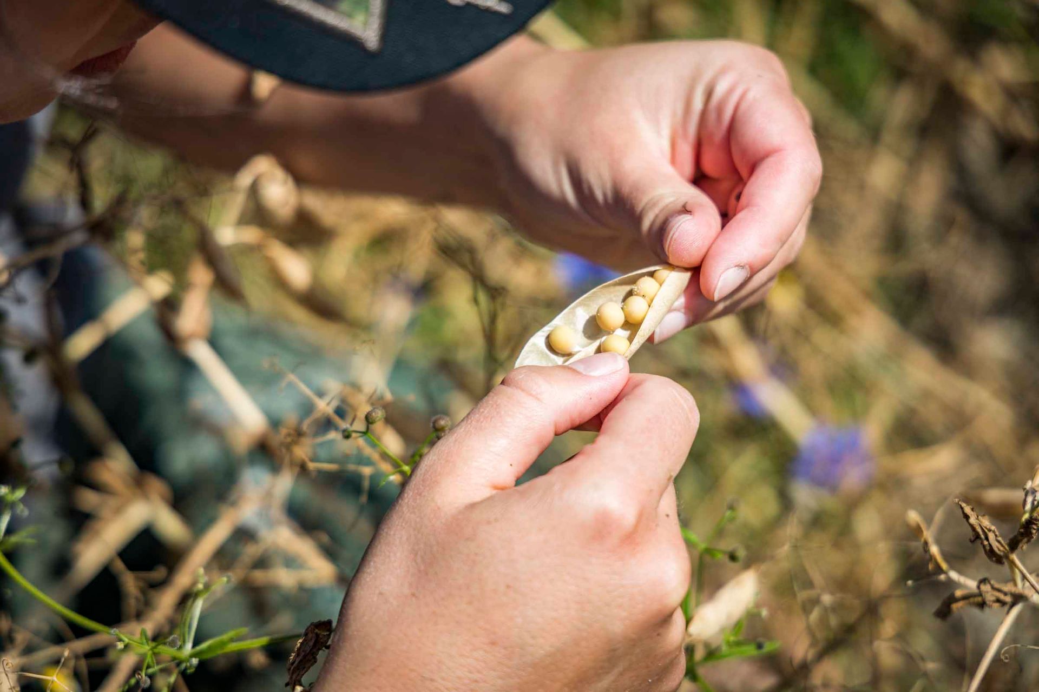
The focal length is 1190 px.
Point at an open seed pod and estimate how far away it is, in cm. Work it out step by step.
Location: (592, 329)
Edges: (518, 360), (688, 277)
Size in the image = sqrt((688 - 518)^2 + (360 - 277)^2) = 189 px
Real size: about 5.0 cm
Depth = focal length * real size / size in the image = 1190 * 5.0 / 189 = 31.5 cm
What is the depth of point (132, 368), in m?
0.465
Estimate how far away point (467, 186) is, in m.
0.421
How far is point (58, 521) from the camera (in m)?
0.425
